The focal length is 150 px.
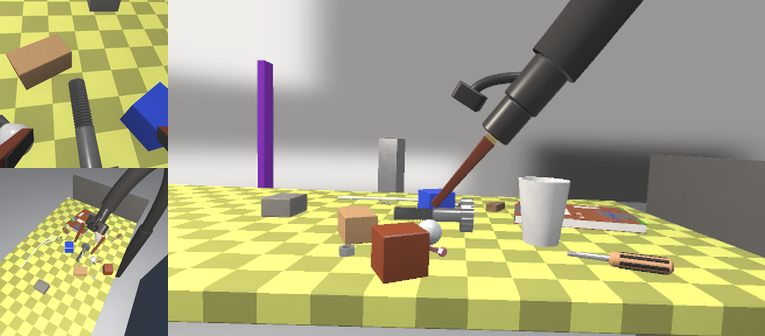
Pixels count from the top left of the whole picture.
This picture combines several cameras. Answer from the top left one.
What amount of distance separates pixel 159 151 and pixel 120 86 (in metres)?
0.092

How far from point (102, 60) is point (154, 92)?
0.331ft

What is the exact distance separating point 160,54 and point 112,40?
0.276 ft

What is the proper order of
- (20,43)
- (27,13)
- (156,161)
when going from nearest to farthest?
(156,161), (20,43), (27,13)

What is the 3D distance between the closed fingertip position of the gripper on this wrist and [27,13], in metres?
0.253

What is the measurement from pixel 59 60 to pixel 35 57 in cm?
2.8

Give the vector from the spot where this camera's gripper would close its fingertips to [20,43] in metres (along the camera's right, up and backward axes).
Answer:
(-0.107, 0.103, -0.115)

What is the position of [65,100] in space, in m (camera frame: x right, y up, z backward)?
(-0.024, -0.021, -0.193)

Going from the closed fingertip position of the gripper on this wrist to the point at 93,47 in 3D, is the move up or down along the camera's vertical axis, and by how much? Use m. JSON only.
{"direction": "up", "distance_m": 0.100}

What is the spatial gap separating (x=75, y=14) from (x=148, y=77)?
0.178 m

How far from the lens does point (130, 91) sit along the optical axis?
206 millimetres

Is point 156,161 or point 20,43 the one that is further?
point 20,43

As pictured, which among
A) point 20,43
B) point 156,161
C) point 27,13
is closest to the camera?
point 156,161

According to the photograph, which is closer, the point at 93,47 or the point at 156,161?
the point at 156,161

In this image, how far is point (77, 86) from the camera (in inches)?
6.60

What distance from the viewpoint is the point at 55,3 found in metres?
0.297

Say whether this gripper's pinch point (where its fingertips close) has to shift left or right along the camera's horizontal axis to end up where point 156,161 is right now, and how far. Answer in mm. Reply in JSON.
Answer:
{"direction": "right", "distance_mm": 71}

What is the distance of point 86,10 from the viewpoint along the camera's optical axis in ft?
0.964

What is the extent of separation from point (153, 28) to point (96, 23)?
10.9 cm

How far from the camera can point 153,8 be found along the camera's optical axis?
1.036 feet

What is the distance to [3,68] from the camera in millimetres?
211

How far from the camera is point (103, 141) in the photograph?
170 millimetres

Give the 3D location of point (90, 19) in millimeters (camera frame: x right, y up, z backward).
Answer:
(12, 122, -281)

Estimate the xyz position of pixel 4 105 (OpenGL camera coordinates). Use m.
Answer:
(-0.095, -0.026, -0.184)

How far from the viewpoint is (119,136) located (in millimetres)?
174

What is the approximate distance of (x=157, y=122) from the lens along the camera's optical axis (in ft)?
0.448

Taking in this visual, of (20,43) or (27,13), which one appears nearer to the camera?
(20,43)
